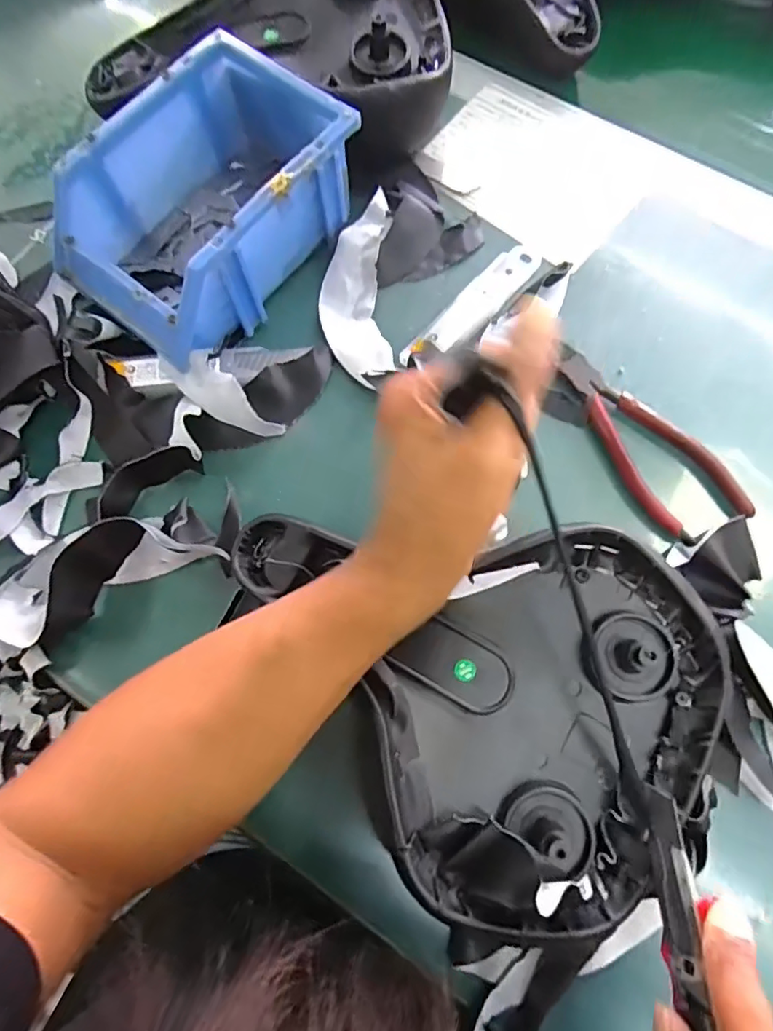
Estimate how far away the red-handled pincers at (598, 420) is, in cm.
34.5
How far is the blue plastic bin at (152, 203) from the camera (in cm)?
35.5
